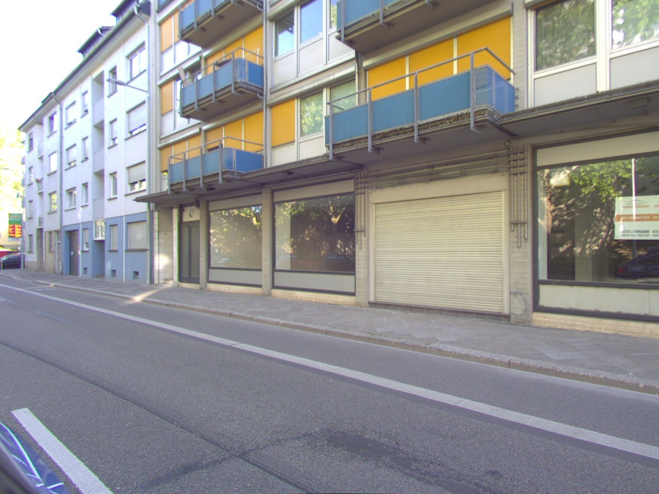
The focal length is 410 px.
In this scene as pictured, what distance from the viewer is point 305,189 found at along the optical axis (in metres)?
12.2

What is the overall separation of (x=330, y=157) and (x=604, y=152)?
5319 mm

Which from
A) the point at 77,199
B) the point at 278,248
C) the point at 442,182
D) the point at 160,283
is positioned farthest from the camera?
the point at 77,199

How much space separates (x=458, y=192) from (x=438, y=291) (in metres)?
2.18

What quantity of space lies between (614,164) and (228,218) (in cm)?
1319

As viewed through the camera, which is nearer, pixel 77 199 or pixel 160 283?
pixel 160 283

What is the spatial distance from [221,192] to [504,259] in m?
10.4

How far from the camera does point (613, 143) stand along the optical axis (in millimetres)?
6766

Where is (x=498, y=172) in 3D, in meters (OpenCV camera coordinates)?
(3.42, -1.47, 8.13)

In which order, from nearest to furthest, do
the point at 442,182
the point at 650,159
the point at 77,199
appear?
the point at 650,159 < the point at 442,182 < the point at 77,199

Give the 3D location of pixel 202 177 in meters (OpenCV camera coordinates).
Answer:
(-4.02, -2.15, 13.31)

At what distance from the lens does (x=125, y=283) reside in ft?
70.5

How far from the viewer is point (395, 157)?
9533 millimetres

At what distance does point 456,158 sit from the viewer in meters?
8.80

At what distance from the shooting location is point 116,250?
894 inches

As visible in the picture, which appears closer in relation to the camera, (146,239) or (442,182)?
(442,182)

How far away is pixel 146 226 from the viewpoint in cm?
1963

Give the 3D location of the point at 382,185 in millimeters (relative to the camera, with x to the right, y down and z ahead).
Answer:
(1333, -1483, 10200)

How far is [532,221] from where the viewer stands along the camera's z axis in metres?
7.62

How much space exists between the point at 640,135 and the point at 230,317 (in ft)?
30.3

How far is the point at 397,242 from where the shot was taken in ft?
32.5

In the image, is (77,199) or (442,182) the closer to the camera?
(442,182)

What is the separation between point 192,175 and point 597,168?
37.8 feet
